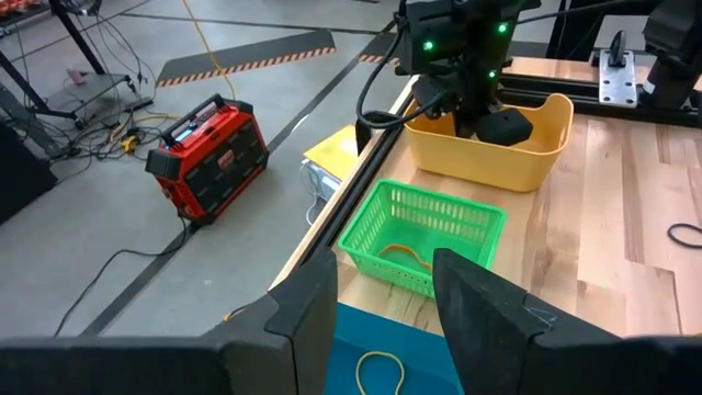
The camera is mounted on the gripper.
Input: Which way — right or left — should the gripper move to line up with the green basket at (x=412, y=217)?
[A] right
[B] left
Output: A
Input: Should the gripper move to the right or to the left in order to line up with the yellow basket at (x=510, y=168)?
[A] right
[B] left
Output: A
